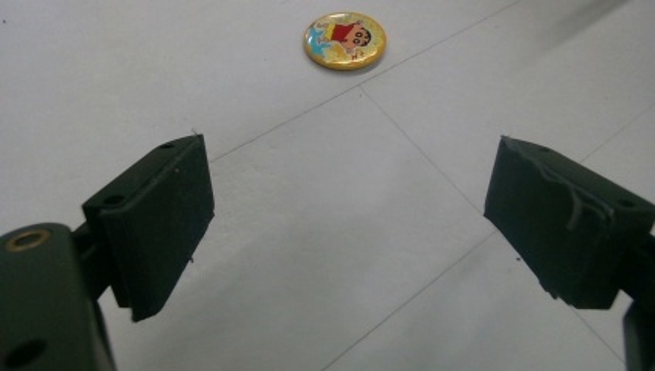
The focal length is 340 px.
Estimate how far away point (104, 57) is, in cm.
17.3
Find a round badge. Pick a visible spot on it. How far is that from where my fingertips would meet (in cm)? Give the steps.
Where the fingertips would meet: pixel (342, 171), depth ≈ 10.8 cm
Round badge: pixel (345, 36), depth ≈ 17.5 cm
Forward = object depth - fingertip depth = 17.5 - 10.8 = 6.7 cm
Right of the fingertips ≈ 0.4 cm
Down from the fingertips ≈ -7.4 cm
Straight-line distance = sqrt(forward^2 + right^2 + down^2) = sqrt(6.7^2 + 0.4^2 + (-7.4)^2) = 10.0 cm
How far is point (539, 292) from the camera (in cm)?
12.4
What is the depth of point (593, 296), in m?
0.07
